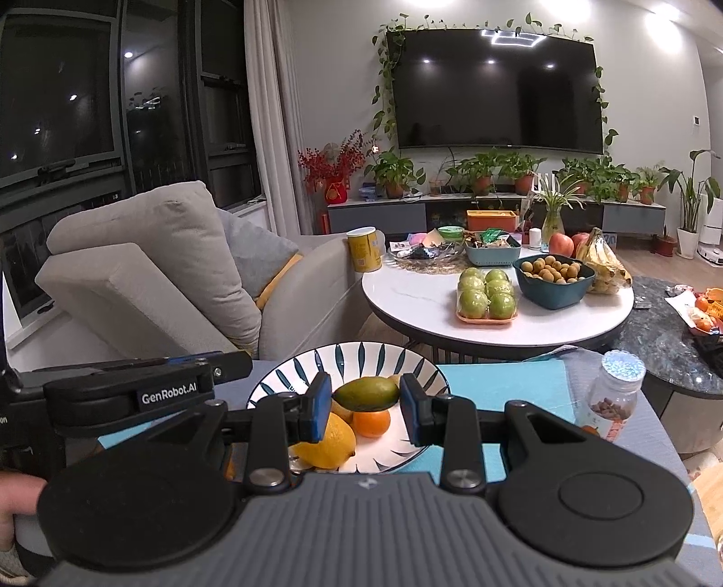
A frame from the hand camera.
Q1. what depth is the point at column 373, row 135 at
A1. About 225.0 cm

Q2. Locate a teal bowl and estimate the distance from the camera (cm).
A2. column 554, row 291, 62.6 cm

Q3. Point to a beige sofa, then give the depth in cm.
A3. column 149, row 280, 45.0 cm

Q4. Where in the image do you see a round white table, and how far from the camera (in cm)?
A4. column 420, row 298, 78.2 cm

Q5. Work out which of the point at column 283, row 479 and the point at column 90, row 179 is closer to the camera.
A5. The point at column 283, row 479

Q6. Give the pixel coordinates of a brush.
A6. The camera can't see the brush from here.

